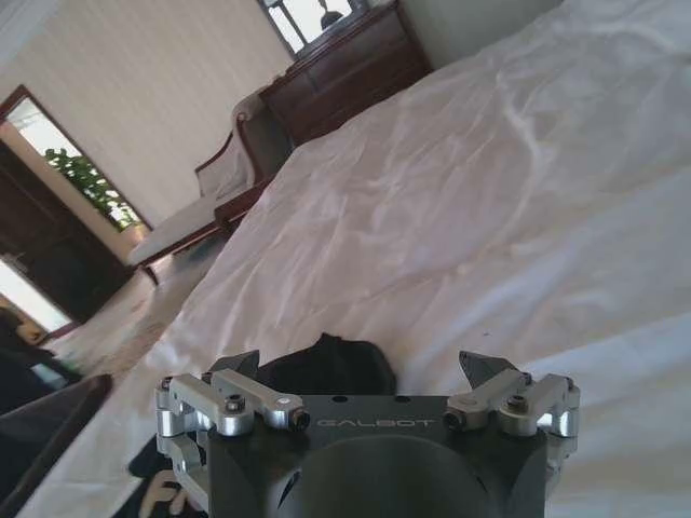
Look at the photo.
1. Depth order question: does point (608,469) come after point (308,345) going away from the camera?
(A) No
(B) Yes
A
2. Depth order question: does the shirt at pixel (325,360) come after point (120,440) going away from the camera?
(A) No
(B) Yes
A
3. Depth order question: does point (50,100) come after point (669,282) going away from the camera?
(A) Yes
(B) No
A
